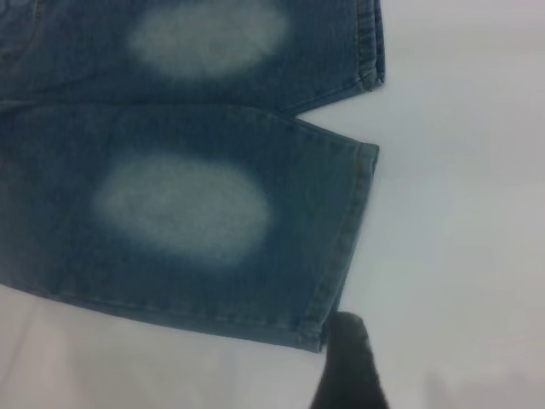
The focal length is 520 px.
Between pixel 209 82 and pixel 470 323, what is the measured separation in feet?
1.14

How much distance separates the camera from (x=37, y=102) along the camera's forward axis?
23.53 inches

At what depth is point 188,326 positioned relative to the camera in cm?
47.0

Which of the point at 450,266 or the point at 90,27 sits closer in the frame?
the point at 450,266

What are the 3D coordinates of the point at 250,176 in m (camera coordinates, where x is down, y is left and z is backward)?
(-0.031, 0.016, -0.500)

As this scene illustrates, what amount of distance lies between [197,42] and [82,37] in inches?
5.82

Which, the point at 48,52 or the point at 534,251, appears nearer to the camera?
the point at 534,251

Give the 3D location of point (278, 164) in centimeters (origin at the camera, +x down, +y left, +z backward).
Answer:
(-4.3, -1.0, -49.8)

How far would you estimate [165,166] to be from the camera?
0.52 metres

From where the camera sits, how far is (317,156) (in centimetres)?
49.2

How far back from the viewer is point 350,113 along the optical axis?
50.0cm

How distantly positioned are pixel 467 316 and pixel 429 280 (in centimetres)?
4.0

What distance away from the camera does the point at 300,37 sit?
0.55m

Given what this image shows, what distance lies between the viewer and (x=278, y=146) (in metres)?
0.50

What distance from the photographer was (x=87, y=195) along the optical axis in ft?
1.74

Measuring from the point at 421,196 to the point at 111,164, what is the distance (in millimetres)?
309

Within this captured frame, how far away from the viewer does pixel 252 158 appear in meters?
0.50

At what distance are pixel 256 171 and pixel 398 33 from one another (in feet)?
0.64

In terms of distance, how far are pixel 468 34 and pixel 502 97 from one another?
73 millimetres

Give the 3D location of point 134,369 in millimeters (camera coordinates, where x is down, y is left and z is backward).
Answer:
(145, 121, -471)
